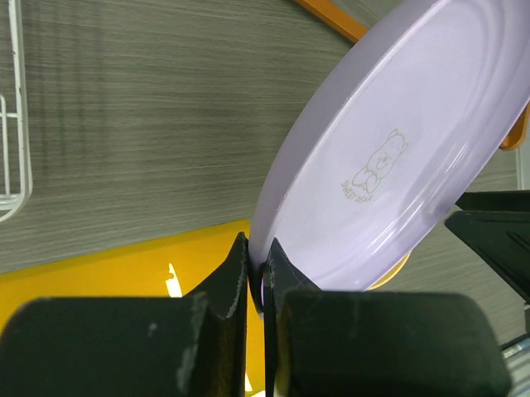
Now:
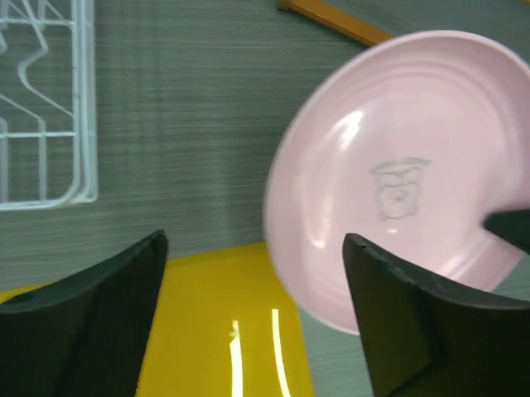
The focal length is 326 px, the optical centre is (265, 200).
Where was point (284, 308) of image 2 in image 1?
hidden
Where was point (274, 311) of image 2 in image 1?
hidden
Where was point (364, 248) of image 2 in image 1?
on the gripper
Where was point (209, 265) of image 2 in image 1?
[178, 247]
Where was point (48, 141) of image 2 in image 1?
out of view
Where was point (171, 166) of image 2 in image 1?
[135, 144]
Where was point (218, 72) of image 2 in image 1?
[183, 41]
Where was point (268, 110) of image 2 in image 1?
[236, 88]
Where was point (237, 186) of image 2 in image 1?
[204, 167]
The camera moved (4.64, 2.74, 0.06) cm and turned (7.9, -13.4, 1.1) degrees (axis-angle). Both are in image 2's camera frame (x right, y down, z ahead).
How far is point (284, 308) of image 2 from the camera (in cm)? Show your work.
In image 1: hidden, so can't triangulate
Depth: about 32.7 cm
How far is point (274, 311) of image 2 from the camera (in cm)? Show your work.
In image 1: hidden, so can't triangulate
Depth: about 32.5 cm
